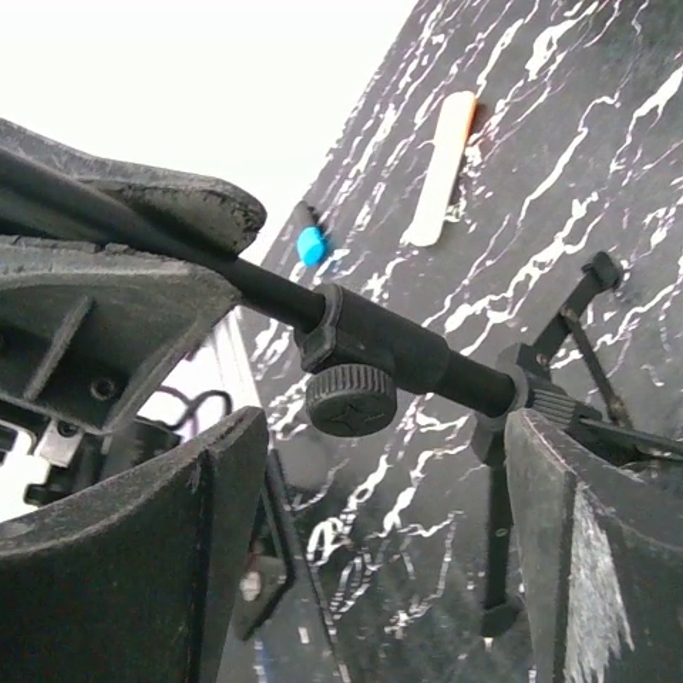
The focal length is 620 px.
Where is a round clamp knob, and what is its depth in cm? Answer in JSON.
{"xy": [353, 390], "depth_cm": 14.2}
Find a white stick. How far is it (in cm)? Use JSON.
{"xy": [457, 107], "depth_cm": 44.1}
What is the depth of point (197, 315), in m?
0.131
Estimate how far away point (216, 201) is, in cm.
12.5
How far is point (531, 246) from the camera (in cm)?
34.7
